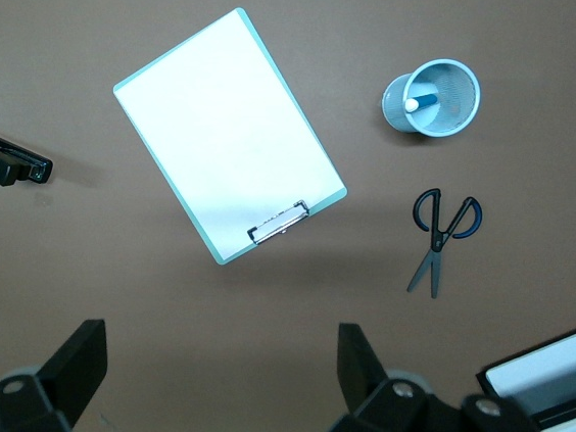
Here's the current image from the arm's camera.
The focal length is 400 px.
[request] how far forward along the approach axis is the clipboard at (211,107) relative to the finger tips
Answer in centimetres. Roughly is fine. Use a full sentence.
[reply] The approach depth from the fingertips to the clipboard at (211,107) is about 43cm.
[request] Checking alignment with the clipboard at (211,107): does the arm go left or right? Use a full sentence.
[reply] Compared with the jaws, the clipboard at (211,107) is off to the left.
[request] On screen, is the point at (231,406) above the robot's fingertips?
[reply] No.
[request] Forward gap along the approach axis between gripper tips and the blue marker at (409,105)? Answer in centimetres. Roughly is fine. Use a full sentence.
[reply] The axial distance from the jaws to the blue marker at (409,105) is 30cm.
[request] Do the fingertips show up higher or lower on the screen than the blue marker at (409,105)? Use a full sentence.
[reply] The fingertips are lower in the photo.
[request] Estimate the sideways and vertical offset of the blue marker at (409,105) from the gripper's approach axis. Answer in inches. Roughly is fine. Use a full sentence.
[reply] In the gripper frame, pointing the fingers straight at the blue marker at (409,105) calls for a shift of 8in right and 5in up.
